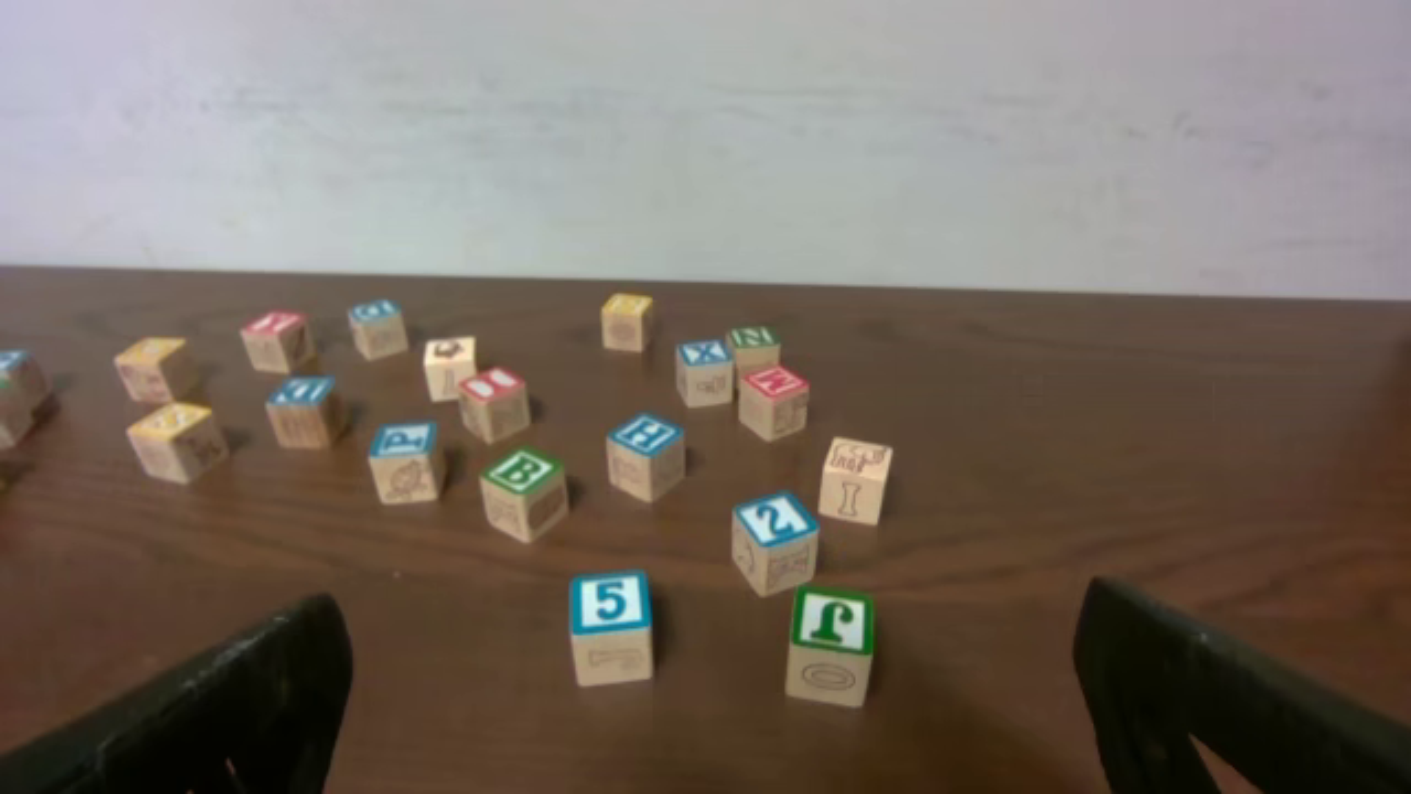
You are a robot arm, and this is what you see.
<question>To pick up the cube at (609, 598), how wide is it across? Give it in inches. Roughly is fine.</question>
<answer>Approx. 1 in</answer>
